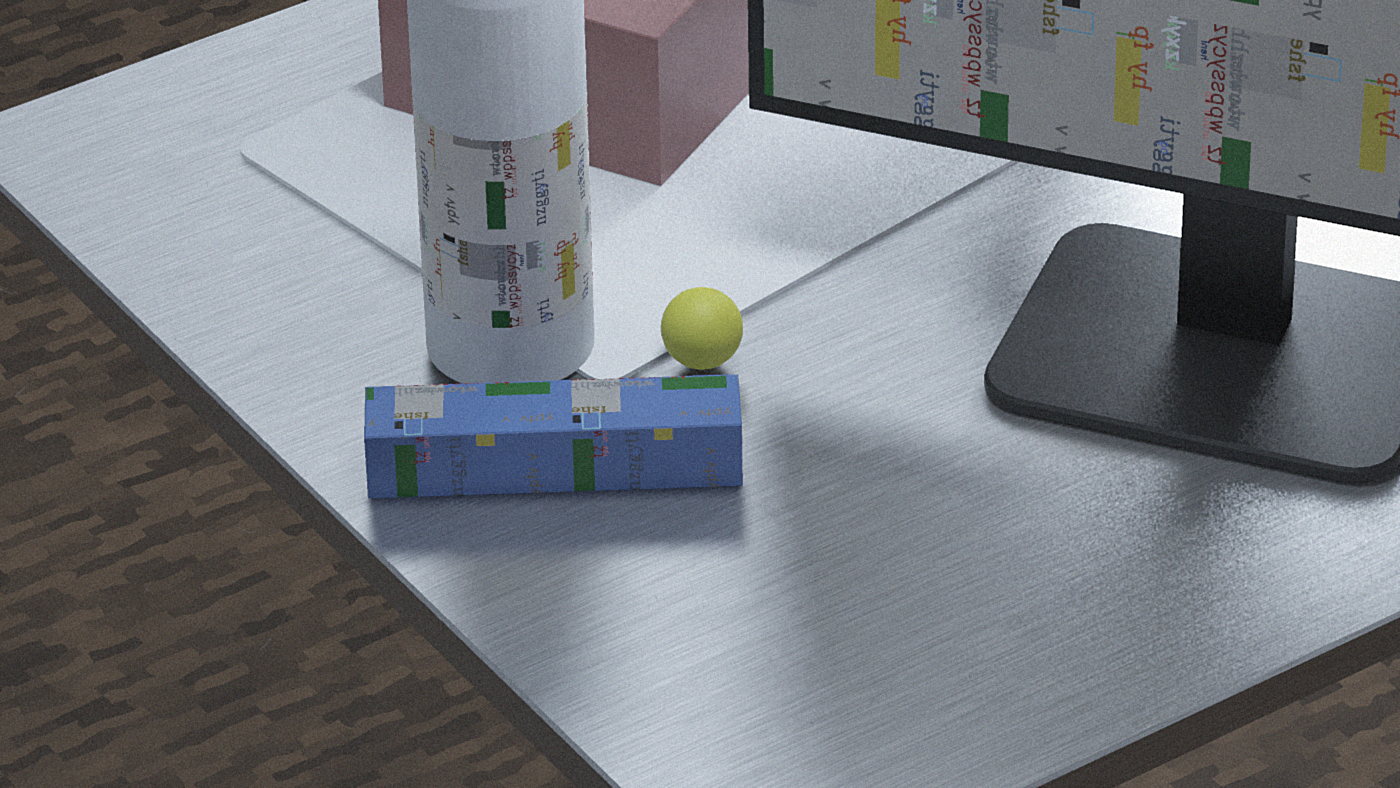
[INFO] the ball near [701, 328] camera range: 2.76 m
[INFO] the box near [553, 436] camera range: 2.69 m
[INFO] the point at [249, 662] camera range: 3.80 m
[INFO] the point at [1073, 205] camera range: 2.91 m
